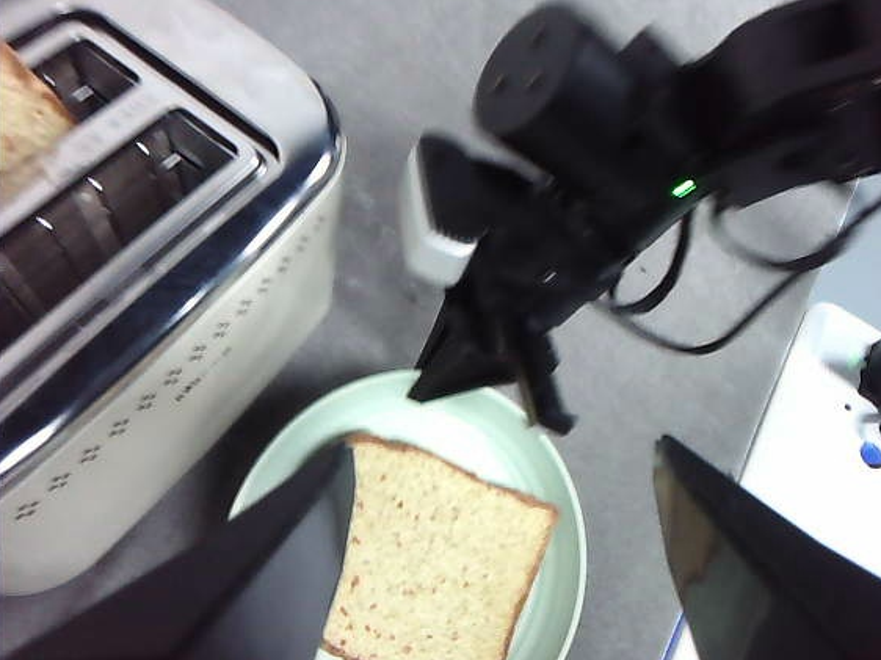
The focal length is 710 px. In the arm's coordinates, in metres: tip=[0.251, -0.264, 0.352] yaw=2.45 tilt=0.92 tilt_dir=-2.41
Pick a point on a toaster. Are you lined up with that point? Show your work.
Toaster: at (166, 251)
Where the gripper would land if lowered vertically: (402, 640)
Offset right in the image ≈ -0.108 m
Offset up in the image ≈ 0.118 m
Image right, in the arm's axes = (cos(yaw), sin(yaw)) = (cos(2.45), sin(2.45)) = (-0.770, 0.638)
Image up, in the arm's axes = (-sin(yaw), cos(yaw)) = (-0.638, -0.770)
Move = offset right × image right + offset up × image up = -0.108 × (-0.770, 0.638) + 0.118 × (-0.638, -0.770) = (0.008, -0.160) m
New position = tip + move = (0.251, -0.264) + (0.008, -0.160) = (0.259, -0.424) m
Distance to move = √(0.008² + (-0.160)²) = 0.160 m
Lined up (within 0.02 m)? 0.160 ≥ 0.02, so no
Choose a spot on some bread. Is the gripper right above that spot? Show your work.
Bread: at (444, 549)
Where the gripper would land if lowered vertically: (402, 640)
Offset right in the image ≈ 0.021 m
Offset up in the image ≈ 0.046 m
Image right, in the arm's axes = (cos(yaw), sin(yaw)) = (cos(2.45), sin(2.45)) = (-0.770, 0.638)
Image up, in the arm's axes = (-sin(yaw), cos(yaw)) = (-0.638, -0.770)
Move = offset right × image right + offset up × image up = 0.021 × (-0.770, 0.638) + 0.046 × (-0.638, -0.770) = (-0.046, -0.022) m
New position = tip + move = (0.251, -0.264) + (-0.046, -0.022) = (0.205, -0.286) m
Distance to move = √((-0.046)² + (-0.022)²) = 0.051 m
Lined up (within 0.02 m)? 0.051 ≥ 0.02, so no
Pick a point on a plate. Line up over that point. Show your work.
Plate: at (475, 428)
Where the gripper would land if lowered vertically: (402, 640)
Offset right in the image ≈ 0.038 m
Offset up in the image ≈ 0.120 m
Image right, in the arm's axes = (cos(yaw), sin(yaw)) = (cos(2.45), sin(2.45)) = (-0.770, 0.638)
Image up, in the arm's axes = (-sin(yaw), cos(yaw)) = (-0.638, -0.770)
Move = offset right × image right + offset up × image up = 0.038 × (-0.770, 0.638) + 0.120 × (-0.638, -0.770) = (-0.106, -0.068) m
New position = tip + move = (0.251, -0.264) + (-0.106, -0.068) = (0.145, -0.332) m
Distance to move = √((-0.106)² + (-0.068)²) = 0.126 m
Lined up already (within 0.02 m)? 0.126 ≥ 0.02, so no
